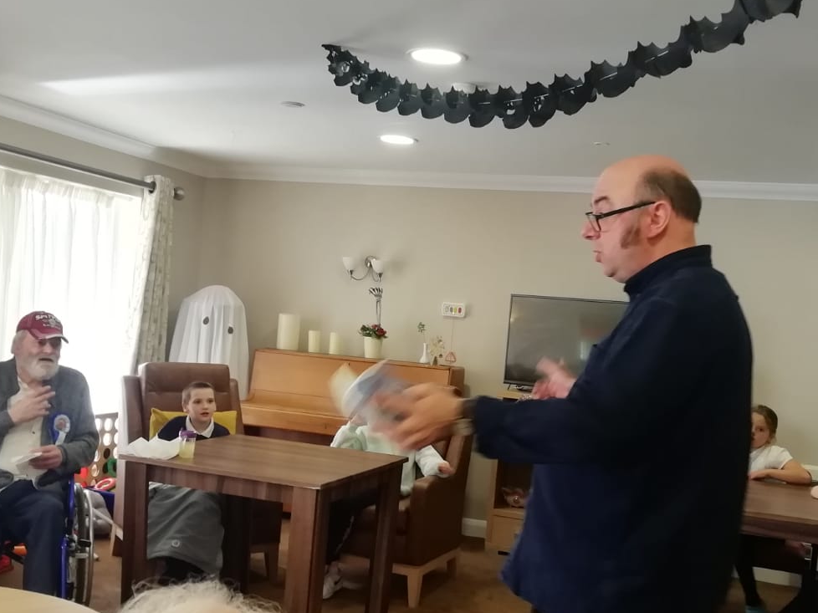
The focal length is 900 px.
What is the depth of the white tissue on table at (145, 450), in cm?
330.5
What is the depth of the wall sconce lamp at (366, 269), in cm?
581.2
